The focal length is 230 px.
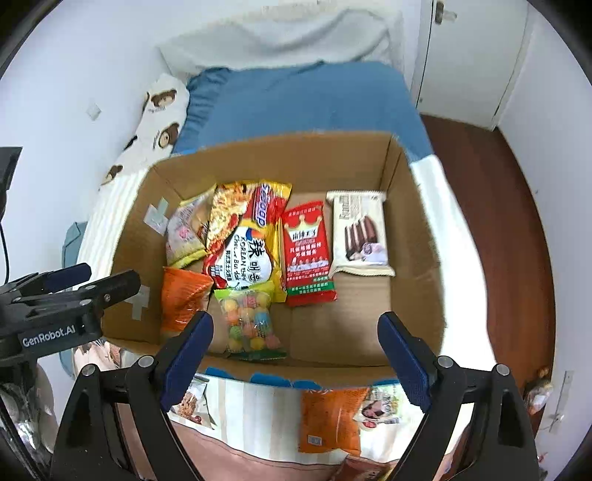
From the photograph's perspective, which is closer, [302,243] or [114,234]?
[302,243]

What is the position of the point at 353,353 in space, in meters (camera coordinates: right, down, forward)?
(0.067, 0.115, 0.234)

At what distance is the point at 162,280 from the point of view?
0.296m

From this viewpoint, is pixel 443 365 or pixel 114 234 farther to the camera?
pixel 114 234

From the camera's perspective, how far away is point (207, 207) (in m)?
0.300

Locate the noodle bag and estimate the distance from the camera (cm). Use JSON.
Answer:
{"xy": [245, 241], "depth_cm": 27.0}

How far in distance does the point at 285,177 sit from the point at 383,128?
707 mm

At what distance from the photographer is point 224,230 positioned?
0.910 ft

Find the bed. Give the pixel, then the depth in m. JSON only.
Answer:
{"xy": [296, 99], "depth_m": 0.902}

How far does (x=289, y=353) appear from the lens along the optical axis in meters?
0.245

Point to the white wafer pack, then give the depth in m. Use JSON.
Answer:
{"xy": [360, 232], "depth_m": 0.256}

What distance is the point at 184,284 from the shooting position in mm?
251

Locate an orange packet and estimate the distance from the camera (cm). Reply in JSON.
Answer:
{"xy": [329, 418], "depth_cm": 20.5}

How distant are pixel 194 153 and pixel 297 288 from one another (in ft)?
0.715

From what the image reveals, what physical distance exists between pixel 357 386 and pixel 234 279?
7.60 inches

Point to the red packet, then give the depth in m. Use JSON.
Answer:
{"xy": [306, 252], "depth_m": 0.279}

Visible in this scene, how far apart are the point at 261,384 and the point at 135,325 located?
0.209 meters

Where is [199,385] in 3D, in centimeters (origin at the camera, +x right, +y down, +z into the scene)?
(-12.7, 18.0, 25.1)

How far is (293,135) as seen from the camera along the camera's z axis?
0.781 feet

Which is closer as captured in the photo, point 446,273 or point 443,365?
point 443,365

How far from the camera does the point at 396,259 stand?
240 millimetres

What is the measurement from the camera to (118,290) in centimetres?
11.5

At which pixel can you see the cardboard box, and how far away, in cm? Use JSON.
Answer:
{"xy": [414, 236], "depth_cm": 19.9}
